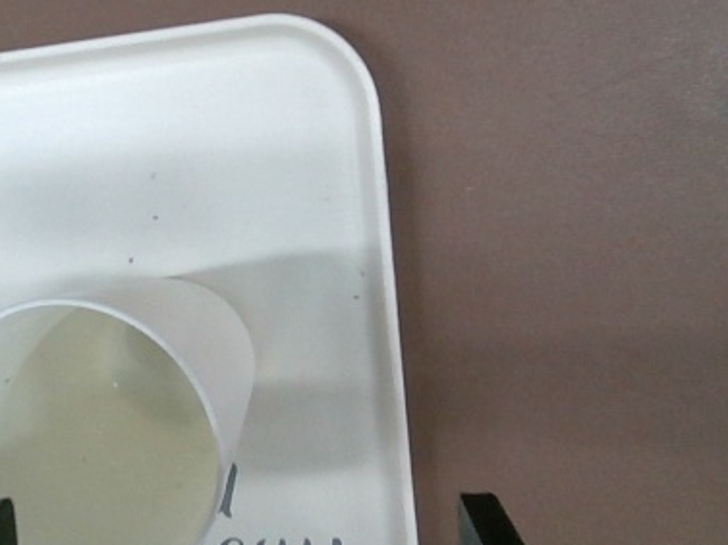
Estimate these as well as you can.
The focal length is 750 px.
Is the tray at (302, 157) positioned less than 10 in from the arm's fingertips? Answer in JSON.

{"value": true}

